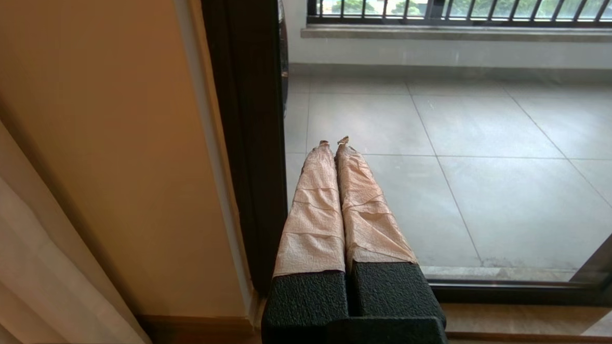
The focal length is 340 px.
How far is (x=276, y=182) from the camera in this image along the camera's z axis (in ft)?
2.218

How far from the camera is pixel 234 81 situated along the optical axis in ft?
1.731

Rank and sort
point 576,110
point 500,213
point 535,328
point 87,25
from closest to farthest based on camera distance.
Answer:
point 87,25, point 535,328, point 500,213, point 576,110

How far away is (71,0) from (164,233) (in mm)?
410

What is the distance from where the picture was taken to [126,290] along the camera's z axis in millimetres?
795

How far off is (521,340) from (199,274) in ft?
2.866

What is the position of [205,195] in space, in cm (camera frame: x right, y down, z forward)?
(-17.0, 4.1, 57.2)

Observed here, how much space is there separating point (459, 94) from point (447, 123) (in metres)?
0.322

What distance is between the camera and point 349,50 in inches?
83.78

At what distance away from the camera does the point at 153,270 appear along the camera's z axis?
73.1 cm

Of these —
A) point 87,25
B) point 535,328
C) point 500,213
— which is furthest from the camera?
point 500,213

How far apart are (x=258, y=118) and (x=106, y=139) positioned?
23.3 cm

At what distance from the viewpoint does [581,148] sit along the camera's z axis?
5.340 ft

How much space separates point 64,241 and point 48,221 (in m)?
0.053

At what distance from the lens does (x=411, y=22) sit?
2089 mm

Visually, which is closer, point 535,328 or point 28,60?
point 28,60

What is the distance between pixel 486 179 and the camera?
4.843 feet

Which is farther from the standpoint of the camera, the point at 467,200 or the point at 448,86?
the point at 448,86

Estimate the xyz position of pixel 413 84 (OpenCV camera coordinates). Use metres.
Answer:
(0.664, -0.536, 2.079)

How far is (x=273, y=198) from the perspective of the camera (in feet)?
2.311

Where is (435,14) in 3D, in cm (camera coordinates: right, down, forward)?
(79.7, -96.7, 207.2)

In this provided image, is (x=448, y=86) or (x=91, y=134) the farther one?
(x=448, y=86)

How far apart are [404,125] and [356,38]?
676mm
